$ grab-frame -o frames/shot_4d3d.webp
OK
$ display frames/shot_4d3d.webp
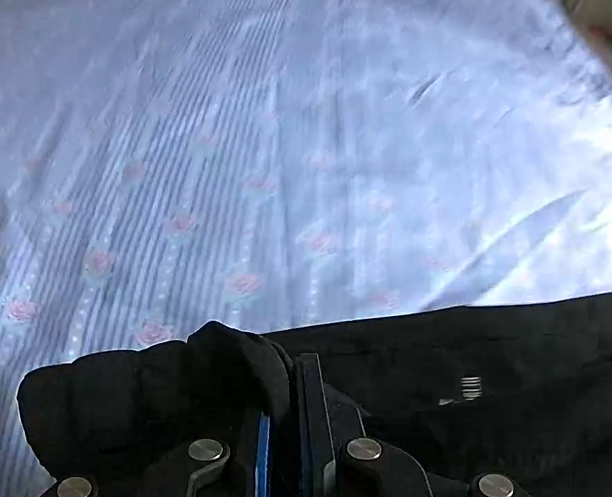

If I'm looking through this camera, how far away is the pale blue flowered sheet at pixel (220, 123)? 14.6 inches
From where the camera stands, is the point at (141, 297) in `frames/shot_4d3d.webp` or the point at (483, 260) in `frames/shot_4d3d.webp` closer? the point at (141, 297) in `frames/shot_4d3d.webp`
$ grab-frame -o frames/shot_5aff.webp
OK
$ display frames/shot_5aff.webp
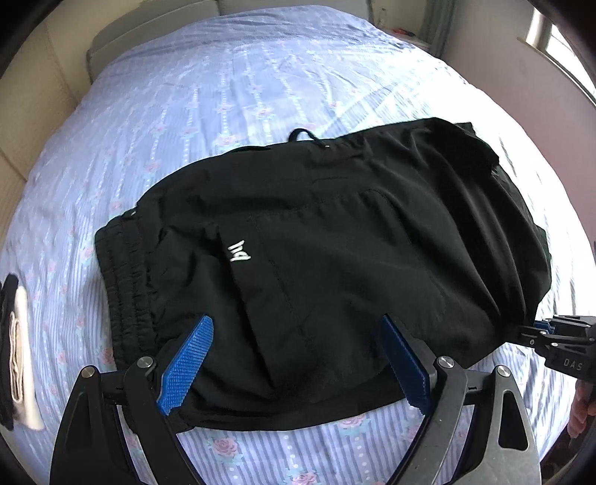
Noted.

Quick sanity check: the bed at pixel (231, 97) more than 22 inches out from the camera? no
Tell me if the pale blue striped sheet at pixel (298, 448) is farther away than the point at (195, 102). no
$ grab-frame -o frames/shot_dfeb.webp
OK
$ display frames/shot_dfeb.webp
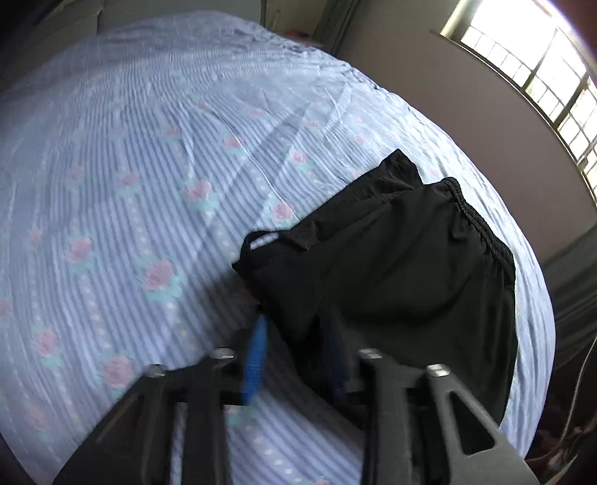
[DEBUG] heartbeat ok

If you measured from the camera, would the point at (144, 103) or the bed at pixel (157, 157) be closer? the bed at pixel (157, 157)
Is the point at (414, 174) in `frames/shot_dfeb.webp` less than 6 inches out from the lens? no
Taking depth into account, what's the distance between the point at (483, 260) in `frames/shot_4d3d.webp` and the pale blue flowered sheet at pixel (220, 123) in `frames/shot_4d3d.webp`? 10.4 inches
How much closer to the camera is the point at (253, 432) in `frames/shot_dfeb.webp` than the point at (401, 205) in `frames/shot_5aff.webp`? 3.4 inches
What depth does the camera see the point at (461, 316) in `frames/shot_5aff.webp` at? 5.9 inches
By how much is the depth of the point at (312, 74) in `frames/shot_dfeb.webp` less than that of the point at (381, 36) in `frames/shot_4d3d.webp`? 6.9 inches
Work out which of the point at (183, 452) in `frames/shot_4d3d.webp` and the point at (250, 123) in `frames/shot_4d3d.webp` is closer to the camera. the point at (183, 452) in `frames/shot_4d3d.webp`
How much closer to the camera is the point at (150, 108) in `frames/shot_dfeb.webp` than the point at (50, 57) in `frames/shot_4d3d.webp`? 7.9 inches
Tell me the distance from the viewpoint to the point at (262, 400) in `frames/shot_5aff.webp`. 4.9 inches
